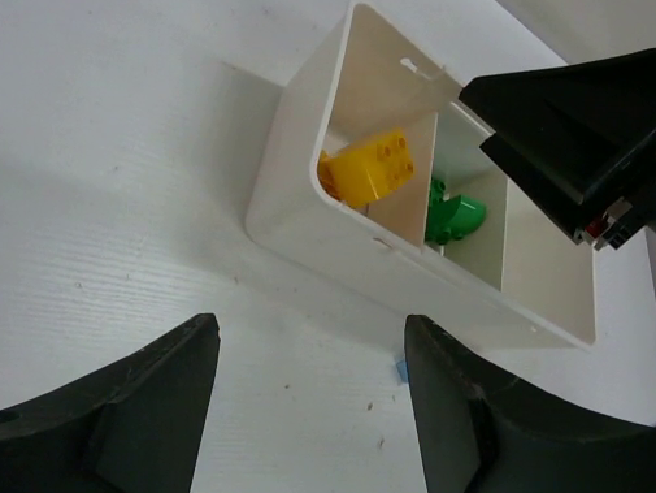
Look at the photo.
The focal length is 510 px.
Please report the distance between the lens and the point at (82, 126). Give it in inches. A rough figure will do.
Approximately 11 in.

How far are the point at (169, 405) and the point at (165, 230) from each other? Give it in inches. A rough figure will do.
Approximately 8 in.

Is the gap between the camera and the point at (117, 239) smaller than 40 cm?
Yes.

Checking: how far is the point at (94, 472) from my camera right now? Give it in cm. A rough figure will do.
Approximately 7 cm.

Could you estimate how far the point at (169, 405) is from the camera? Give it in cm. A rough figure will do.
Approximately 10 cm.

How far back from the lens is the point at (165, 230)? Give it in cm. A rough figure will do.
Approximately 29 cm.

